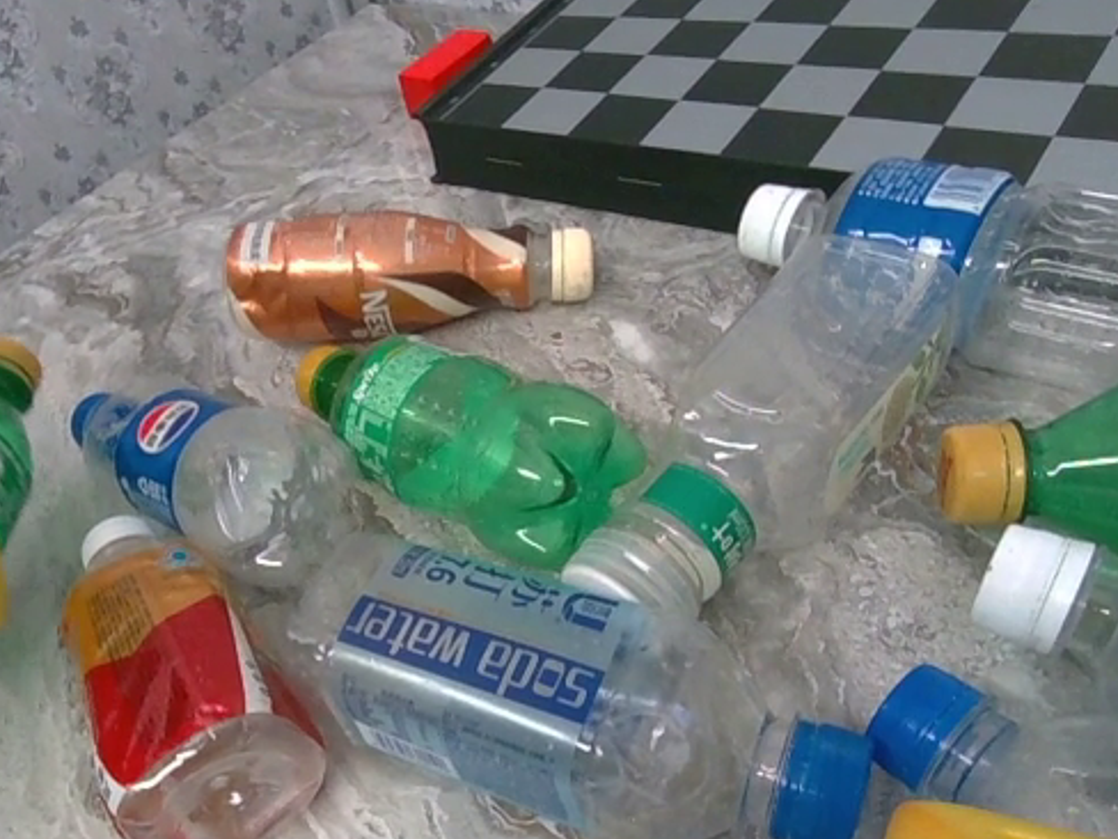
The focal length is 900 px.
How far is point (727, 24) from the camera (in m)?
0.466
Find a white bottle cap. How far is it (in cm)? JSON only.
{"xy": [1032, 585], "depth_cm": 22.7}
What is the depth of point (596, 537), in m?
0.273
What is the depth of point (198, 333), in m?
0.479
